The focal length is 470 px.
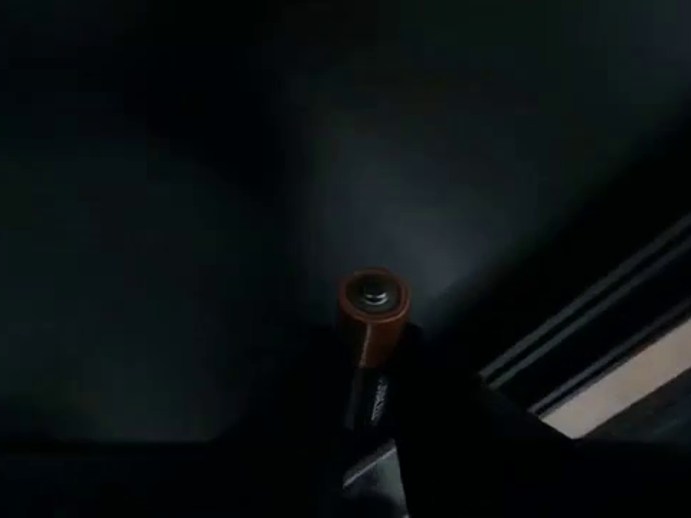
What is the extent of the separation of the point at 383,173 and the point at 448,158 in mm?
20

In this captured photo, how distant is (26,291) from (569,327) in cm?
19.8

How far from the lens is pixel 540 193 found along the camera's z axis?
158 mm

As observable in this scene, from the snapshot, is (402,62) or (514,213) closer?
(402,62)

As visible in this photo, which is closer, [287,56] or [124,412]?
[287,56]

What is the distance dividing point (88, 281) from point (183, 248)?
0.03m

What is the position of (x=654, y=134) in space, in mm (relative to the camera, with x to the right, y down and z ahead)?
(99, -40, 157)

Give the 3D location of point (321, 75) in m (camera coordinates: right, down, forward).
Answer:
(-0.006, -0.044, 0.111)

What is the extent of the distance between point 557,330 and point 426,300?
0.07m

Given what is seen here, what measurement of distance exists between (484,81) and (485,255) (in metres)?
0.06

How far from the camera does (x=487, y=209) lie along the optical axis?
6.09 inches

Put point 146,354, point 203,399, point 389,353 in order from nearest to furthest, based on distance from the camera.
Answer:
point 389,353
point 146,354
point 203,399

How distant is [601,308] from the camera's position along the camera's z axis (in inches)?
7.87

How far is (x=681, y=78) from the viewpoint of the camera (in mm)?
145

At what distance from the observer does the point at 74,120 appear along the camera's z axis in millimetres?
100

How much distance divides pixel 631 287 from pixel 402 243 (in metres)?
0.11

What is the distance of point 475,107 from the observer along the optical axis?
130 millimetres

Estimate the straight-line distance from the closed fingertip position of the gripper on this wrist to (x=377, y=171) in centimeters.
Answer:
5.0

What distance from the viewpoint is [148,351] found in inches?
5.87

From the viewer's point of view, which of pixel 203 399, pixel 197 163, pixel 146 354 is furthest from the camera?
pixel 203 399

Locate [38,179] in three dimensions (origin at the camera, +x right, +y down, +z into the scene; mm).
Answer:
(-72, -19, 105)

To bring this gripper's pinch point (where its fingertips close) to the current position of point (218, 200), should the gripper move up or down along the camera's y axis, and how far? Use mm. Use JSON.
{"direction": "up", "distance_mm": 35}

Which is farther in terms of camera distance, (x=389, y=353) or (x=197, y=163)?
(x=197, y=163)

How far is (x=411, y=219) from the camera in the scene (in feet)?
0.48

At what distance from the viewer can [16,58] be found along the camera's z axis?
0.292 feet

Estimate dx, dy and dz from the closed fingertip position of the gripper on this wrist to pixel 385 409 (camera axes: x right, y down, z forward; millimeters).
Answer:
(7, 16, 2)

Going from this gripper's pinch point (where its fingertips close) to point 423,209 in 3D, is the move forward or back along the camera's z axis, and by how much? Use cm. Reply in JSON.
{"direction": "forward", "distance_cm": 3.7}
